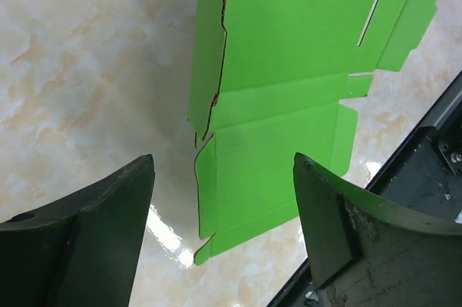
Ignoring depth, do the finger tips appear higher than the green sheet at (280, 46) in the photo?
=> no
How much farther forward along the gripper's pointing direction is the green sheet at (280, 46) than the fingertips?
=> 7 centimetres
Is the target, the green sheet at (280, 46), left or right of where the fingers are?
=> right
